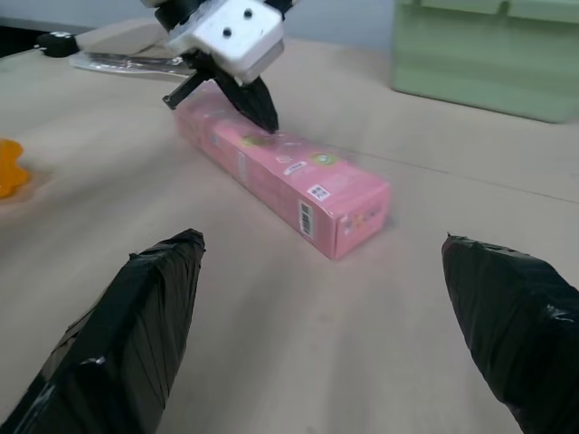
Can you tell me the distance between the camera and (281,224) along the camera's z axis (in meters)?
0.294

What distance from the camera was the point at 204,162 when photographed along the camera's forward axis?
1.210 feet

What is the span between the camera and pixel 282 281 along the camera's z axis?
0.250 metres

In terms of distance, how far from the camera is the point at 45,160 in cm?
37.1

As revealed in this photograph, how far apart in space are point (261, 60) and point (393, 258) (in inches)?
6.77

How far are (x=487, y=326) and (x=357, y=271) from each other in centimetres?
18.2

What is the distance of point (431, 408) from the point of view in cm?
18.8

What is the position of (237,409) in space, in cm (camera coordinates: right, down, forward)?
(-2.5, 9.9, 18.6)

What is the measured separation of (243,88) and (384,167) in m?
0.166

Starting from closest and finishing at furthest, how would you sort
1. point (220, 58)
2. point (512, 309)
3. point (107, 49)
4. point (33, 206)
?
point (512, 309) < point (220, 58) < point (33, 206) < point (107, 49)

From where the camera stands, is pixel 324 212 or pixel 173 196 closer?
pixel 324 212

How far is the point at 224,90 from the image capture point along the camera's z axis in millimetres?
297

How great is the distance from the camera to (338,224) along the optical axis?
0.241 meters

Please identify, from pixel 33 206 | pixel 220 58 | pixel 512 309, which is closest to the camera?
pixel 512 309

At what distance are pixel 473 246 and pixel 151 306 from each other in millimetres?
75

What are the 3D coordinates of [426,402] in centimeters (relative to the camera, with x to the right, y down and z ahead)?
(7.5, 9.8, 19.0)

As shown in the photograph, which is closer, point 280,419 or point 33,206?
point 280,419

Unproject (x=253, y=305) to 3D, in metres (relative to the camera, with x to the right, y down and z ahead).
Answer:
(-0.021, 0.056, 0.236)

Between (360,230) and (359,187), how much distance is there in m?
0.032

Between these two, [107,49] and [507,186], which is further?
[107,49]

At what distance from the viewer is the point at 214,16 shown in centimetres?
23.3

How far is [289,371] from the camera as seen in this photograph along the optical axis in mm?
203

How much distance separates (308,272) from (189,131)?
0.222 m
